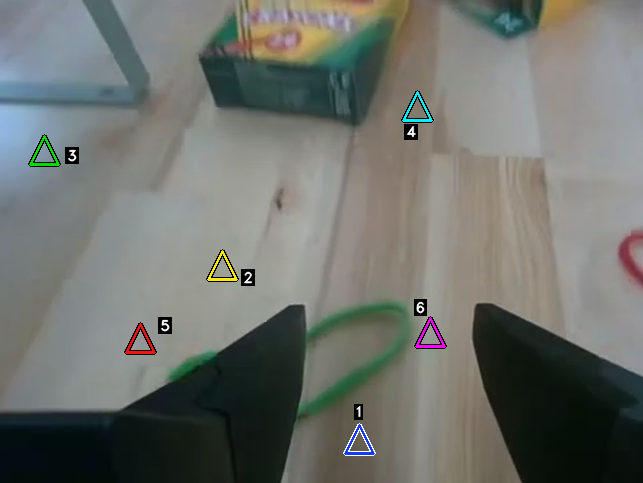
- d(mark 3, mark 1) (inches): 7.6
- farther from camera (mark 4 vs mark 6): mark 4
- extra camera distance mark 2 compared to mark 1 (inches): 1.6
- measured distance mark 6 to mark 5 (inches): 3.7
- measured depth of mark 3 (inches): 8.3
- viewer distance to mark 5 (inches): 5.8
